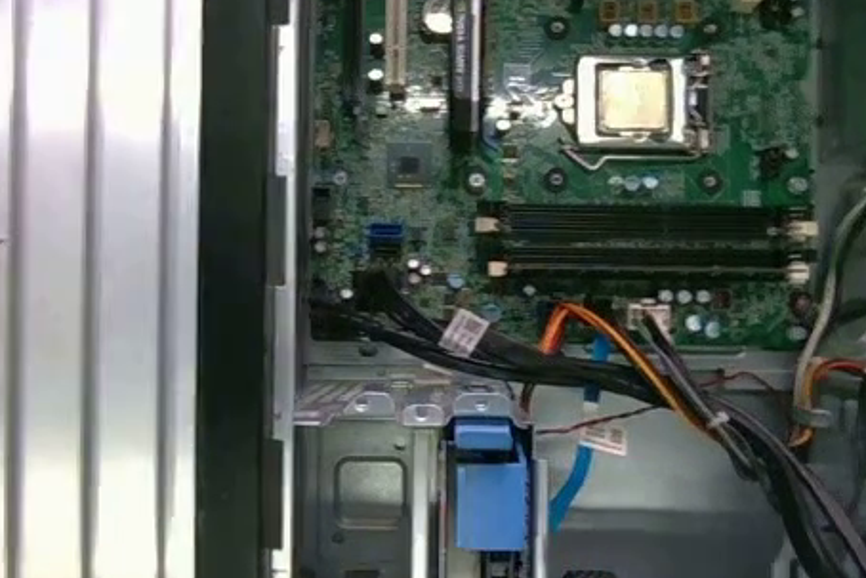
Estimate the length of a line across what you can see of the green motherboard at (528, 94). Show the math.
Actual span ~ 24.7 cm
Edge pixels: (314, 92), (814, 99)
Span in the image = sqrt((814 - 314)**2 + (99 - 92)**2) = 500 px
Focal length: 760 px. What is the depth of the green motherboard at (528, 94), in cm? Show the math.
Depth = focal length * actual span / span in the image = 760 * 24.7 / 500 = 37.5 cm
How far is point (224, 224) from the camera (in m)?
0.214
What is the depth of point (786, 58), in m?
0.371
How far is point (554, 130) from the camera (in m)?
0.371
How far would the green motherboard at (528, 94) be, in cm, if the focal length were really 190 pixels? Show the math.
Depth = focal length * actual span / span in the image = 190 * 24.7 / 500 = 9.4 cm
